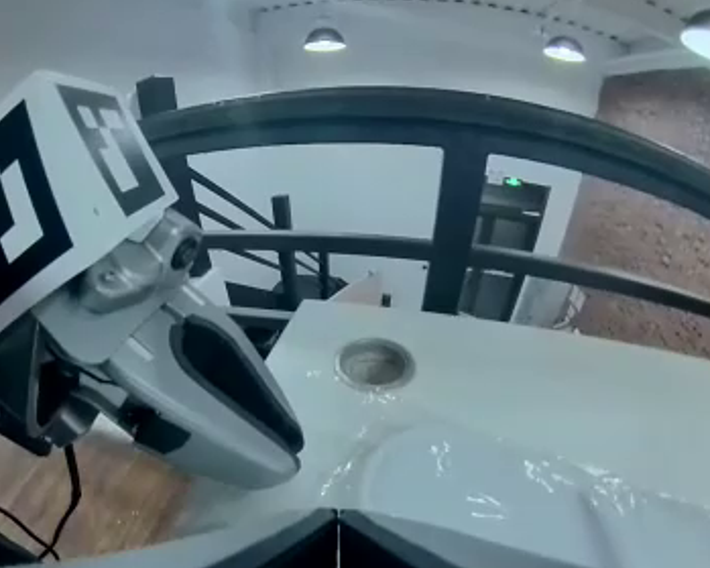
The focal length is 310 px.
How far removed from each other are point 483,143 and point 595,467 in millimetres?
383

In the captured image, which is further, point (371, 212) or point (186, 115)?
point (371, 212)

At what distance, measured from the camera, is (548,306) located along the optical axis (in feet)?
16.62

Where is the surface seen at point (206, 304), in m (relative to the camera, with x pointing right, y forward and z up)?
(-0.090, 0.175, -0.010)

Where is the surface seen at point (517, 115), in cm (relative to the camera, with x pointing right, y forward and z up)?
(20.2, 35.9, 22.0)

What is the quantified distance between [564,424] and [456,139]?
354 millimetres

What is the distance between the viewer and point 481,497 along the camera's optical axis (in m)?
0.15

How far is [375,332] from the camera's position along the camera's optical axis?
0.28m

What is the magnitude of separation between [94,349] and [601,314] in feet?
17.53

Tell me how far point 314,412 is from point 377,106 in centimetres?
37.2

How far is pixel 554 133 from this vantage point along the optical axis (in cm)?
35.7

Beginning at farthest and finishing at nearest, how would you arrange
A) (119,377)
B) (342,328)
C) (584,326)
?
(584,326) > (342,328) > (119,377)

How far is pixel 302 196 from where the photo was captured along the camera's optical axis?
4.97m

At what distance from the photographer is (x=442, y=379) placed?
0.24 meters

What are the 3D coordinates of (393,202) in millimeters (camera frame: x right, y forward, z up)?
(605, 4923, 1291)

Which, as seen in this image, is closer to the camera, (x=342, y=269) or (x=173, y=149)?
(x=173, y=149)

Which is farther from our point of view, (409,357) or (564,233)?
(564,233)

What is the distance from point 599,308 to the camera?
398.3 cm

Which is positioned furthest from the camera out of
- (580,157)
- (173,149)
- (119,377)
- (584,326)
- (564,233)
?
(564,233)

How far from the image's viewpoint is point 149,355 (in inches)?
4.54

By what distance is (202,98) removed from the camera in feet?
11.75

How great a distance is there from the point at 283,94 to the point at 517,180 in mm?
5782

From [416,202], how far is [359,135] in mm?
4714
